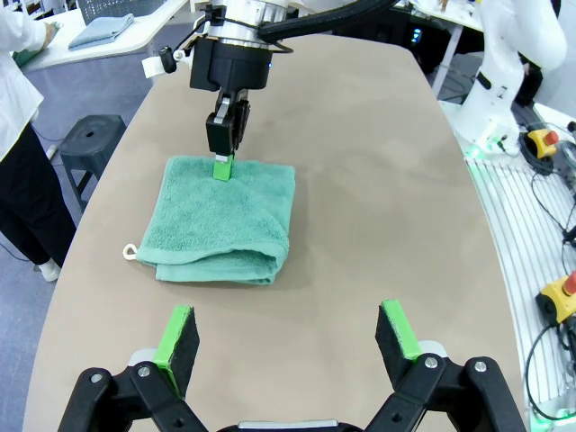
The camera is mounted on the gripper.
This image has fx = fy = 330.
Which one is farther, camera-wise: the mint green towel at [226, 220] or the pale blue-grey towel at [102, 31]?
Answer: pale blue-grey towel
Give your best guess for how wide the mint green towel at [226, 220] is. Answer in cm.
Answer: 17.6
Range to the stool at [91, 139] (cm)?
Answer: 117.0
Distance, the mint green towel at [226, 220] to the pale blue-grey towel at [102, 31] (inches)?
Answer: 32.8
